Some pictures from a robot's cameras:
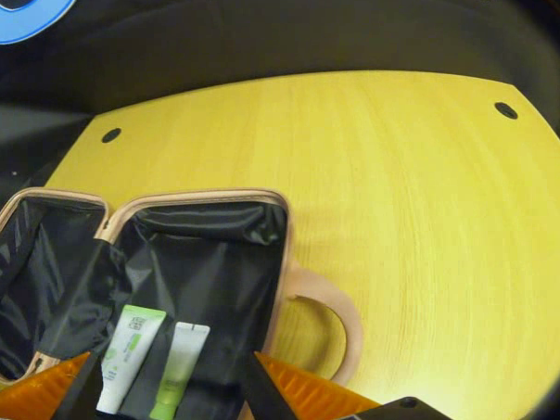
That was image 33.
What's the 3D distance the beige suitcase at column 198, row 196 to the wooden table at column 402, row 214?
0.260 metres.

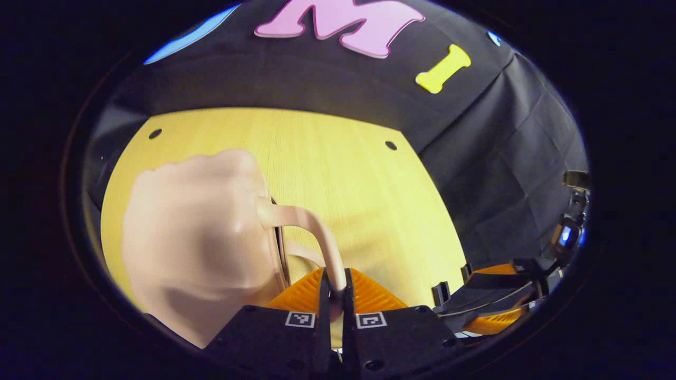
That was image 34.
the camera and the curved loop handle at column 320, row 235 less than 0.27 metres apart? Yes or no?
Yes.

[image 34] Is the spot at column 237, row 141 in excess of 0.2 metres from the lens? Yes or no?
Yes.

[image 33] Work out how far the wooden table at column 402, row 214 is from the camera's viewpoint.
0.367 metres.

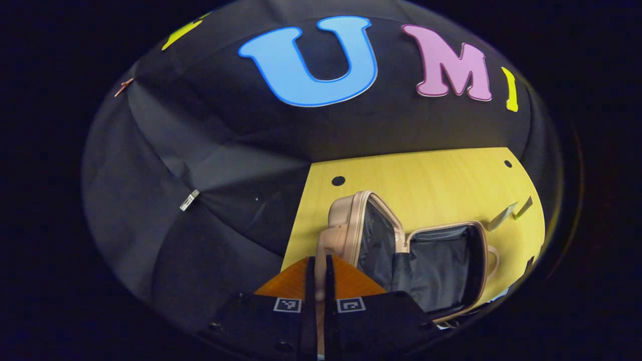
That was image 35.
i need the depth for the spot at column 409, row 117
0.420 metres.

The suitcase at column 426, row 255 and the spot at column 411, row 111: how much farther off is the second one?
0.114 metres.

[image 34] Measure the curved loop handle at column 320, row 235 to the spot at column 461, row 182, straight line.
0.973 metres.

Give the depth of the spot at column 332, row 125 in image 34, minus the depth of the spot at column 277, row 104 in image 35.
0.095 metres.

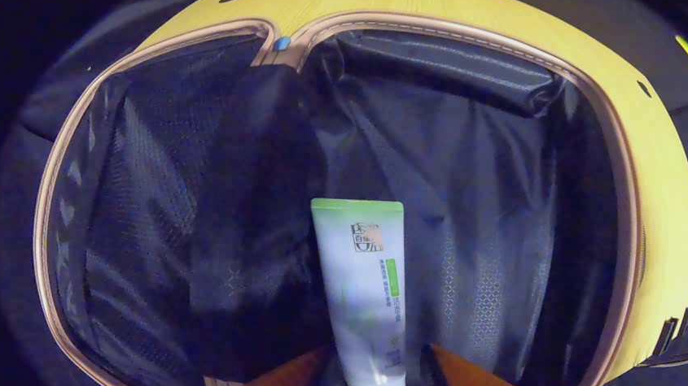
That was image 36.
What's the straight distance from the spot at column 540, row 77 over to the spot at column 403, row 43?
0.113 metres.

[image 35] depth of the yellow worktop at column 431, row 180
0.463 metres.

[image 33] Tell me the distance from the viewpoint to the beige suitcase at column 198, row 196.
0.327 metres.

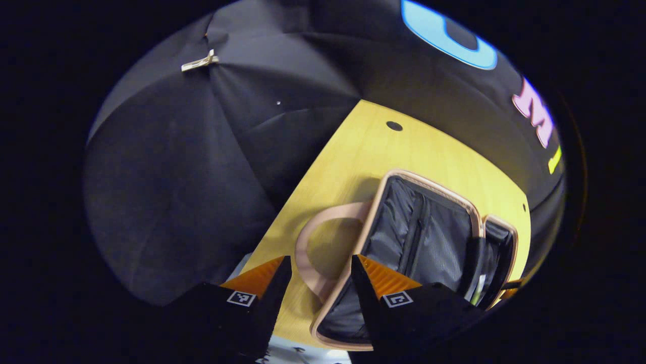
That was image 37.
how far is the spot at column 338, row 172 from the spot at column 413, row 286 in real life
0.283 metres.

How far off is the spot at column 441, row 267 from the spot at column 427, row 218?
0.104 metres.

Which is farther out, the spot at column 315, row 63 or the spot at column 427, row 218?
The spot at column 315, row 63.

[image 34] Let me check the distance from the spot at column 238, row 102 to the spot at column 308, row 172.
0.346 metres.

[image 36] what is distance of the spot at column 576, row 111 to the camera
0.142 metres.

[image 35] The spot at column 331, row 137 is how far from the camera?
0.550 metres.

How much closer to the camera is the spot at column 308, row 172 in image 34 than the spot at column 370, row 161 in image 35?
0.220 metres.

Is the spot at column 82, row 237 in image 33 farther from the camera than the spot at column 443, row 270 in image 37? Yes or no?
Yes.

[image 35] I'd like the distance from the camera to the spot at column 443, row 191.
0.420 metres.

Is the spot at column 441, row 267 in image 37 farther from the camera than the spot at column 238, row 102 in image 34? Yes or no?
No.

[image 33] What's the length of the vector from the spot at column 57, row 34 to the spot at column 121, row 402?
0.667 metres.

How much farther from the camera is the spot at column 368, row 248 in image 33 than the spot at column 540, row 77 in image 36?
0.200 metres.

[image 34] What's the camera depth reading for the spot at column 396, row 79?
0.394 metres.

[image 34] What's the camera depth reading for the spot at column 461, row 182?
0.775 metres.

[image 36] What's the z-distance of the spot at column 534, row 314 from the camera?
0.136 metres.

